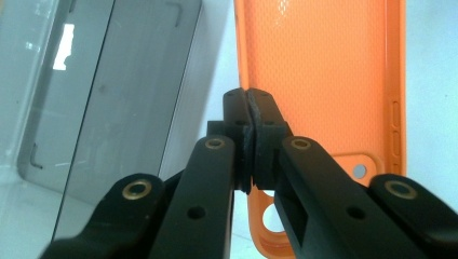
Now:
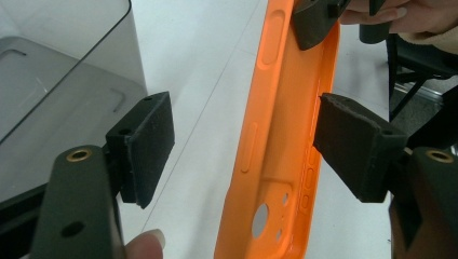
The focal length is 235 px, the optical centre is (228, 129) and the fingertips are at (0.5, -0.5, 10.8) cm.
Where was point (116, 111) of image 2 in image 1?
[177, 26]
